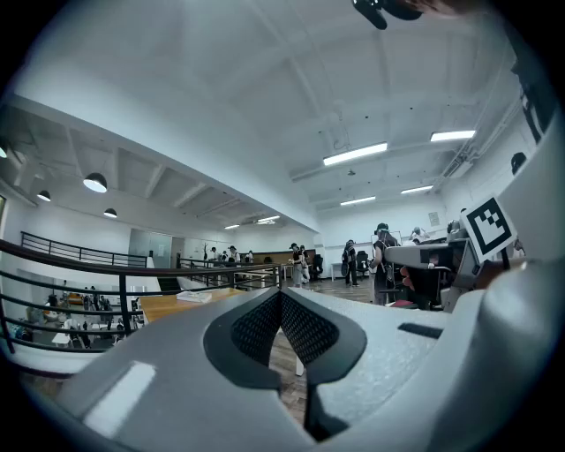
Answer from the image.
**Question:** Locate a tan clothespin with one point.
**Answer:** not in the image

